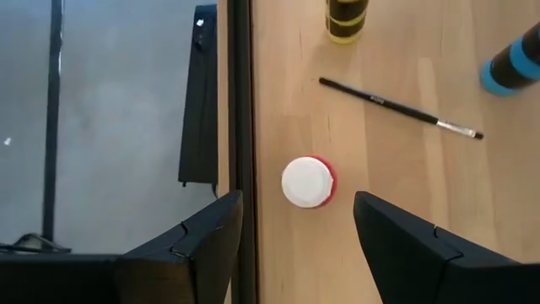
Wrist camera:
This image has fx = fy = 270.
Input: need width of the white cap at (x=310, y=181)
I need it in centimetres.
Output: 3.0 centimetres
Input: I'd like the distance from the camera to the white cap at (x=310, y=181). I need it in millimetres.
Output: 144 millimetres
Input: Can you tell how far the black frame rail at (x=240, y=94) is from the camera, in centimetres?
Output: 25.2 centimetres
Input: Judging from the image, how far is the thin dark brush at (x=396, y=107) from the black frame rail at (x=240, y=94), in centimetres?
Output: 13.8 centimetres
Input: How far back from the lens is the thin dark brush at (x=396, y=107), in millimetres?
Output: 231 millimetres
